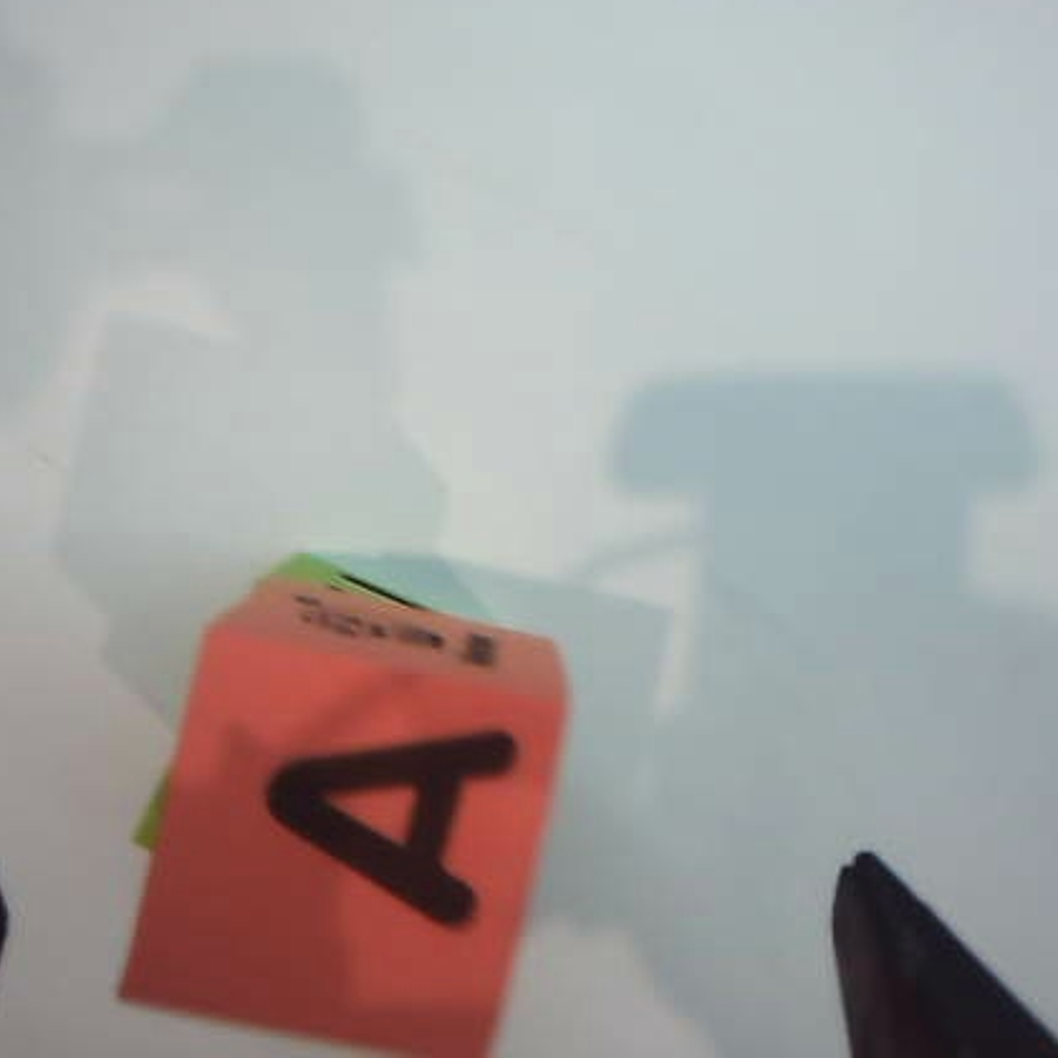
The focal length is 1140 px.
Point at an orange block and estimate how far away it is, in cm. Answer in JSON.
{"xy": [364, 778], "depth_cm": 14.7}
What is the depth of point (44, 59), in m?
0.23
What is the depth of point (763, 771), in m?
0.25
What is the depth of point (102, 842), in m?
0.24
